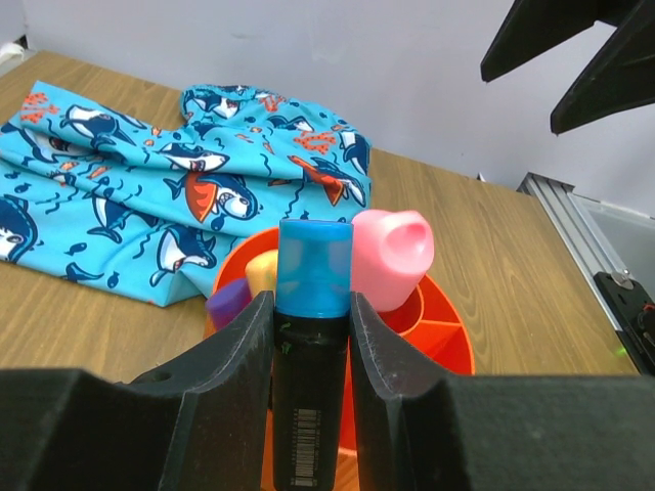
In terms of distance to the camera, between the surface at (275, 408) and the orange tub near (445, 332) the larger belongs to the orange tub near (445, 332).
Between the blue-capped black marker near (314, 256) and the surface at (426, 233), the one that lies farther from the camera is the surface at (426, 233).
In camera coordinates, the surface at (435, 195) has a depth of 20.8 inches.
The image puts the surface at (323, 40) at a depth of 20.6 inches.
Measured in 3D, the distance from the blue-capped black marker near (314, 256) to the surface at (275, 408) is 2.2 inches.
